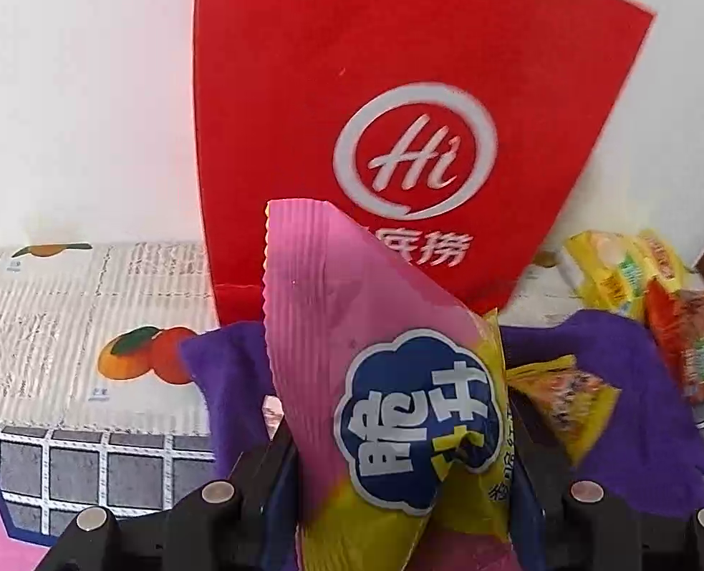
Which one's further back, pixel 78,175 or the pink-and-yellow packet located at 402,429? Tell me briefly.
Farther: pixel 78,175
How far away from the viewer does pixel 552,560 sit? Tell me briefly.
It's about 2.3 inches away.
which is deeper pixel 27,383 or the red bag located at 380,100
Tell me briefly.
It's pixel 27,383.
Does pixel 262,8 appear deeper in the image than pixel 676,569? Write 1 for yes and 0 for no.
1
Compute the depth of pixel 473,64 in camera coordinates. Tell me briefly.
Somewhere near 7.1 inches.
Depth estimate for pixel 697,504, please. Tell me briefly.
Roughly 8.5 inches from the viewpoint.
